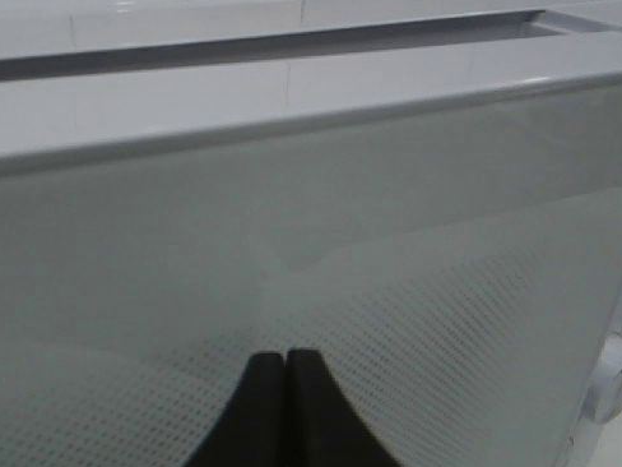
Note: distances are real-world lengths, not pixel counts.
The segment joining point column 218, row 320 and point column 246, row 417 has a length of 0.028 m.
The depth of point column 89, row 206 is 0.095 m.
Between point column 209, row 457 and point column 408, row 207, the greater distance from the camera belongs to point column 408, row 207.
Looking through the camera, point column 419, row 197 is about 0.130 m away.
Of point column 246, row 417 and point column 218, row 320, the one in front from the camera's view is point column 246, row 417.
